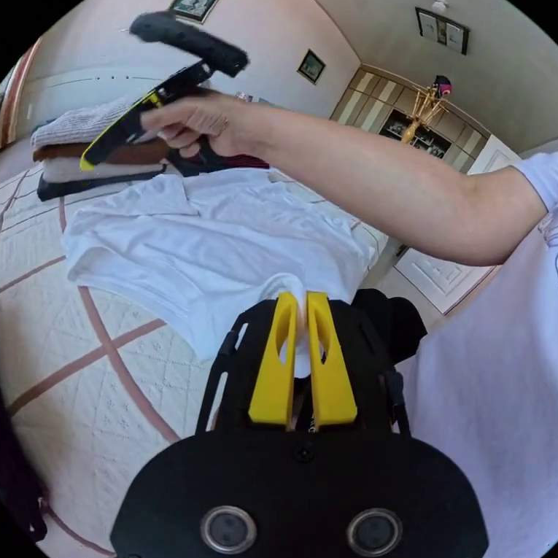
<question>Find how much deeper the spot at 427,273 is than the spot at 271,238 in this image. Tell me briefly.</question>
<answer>Around 1.73 meters, I think.</answer>
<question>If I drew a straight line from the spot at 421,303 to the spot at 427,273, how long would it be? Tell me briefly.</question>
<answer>They're about 0.43 meters apart.</answer>
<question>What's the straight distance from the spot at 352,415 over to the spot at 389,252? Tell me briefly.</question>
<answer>My estimate is 3.31 meters.</answer>
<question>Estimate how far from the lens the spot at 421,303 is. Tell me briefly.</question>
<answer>It's 2.17 meters away.</answer>
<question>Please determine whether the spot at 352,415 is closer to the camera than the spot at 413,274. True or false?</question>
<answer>true</answer>
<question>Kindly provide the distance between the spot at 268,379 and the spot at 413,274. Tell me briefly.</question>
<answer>It's about 2.97 meters.</answer>
